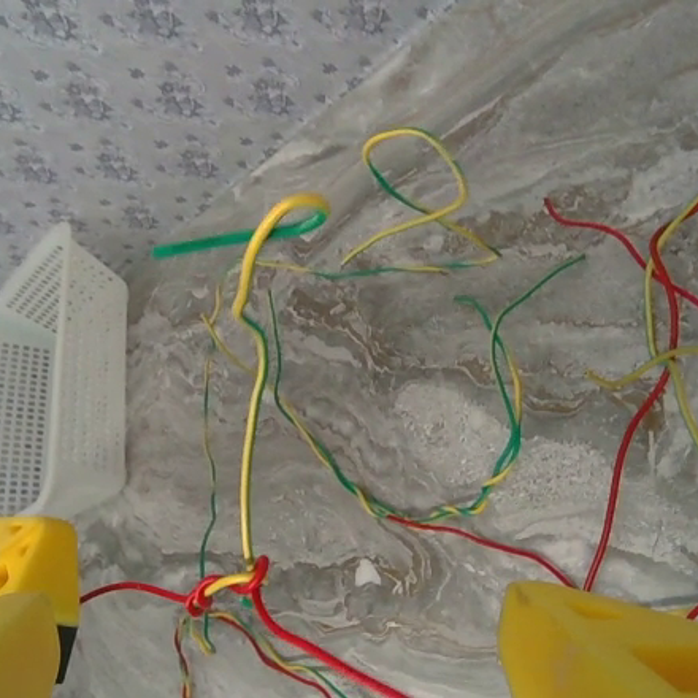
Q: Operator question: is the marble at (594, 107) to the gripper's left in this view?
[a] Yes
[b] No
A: [b] No
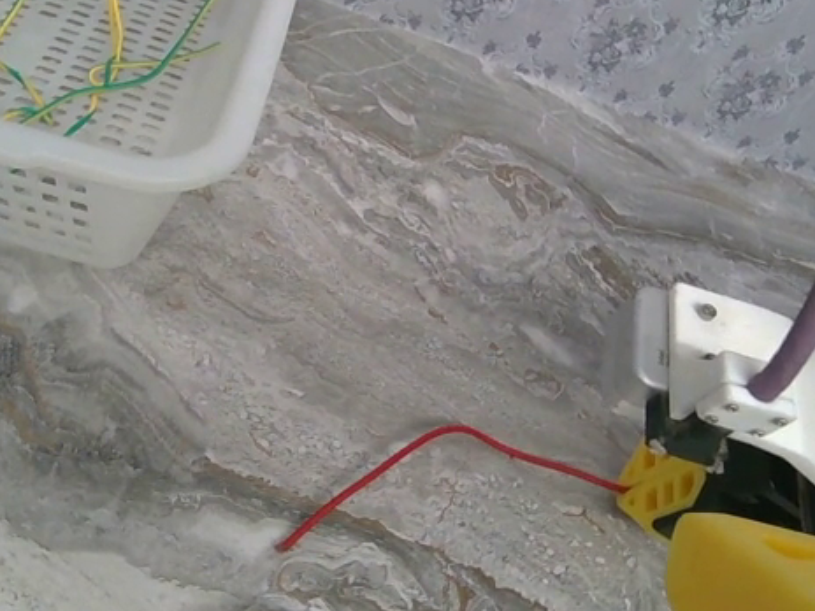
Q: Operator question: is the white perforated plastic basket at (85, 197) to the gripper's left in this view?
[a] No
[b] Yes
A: [b] Yes
